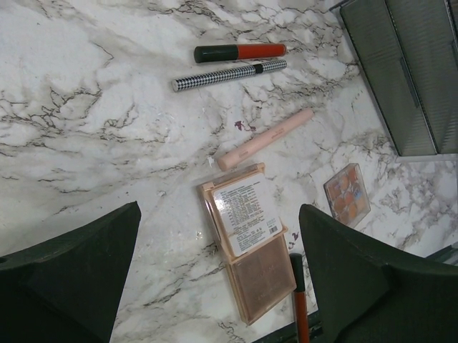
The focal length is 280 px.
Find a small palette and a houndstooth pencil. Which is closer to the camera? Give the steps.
Small palette: at (346, 189), depth ≈ 34.7 cm
Houndstooth pencil: at (195, 81), depth ≈ 22.9 cm
Compare the depths: 22.9 < 34.7
Closer: houndstooth pencil
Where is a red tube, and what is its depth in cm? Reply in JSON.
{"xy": [248, 51], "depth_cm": 25.5}
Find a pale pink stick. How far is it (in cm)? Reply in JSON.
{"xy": [226, 162], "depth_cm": 24.1}
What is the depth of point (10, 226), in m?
0.16
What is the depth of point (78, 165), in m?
0.18
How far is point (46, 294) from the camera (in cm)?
7.5
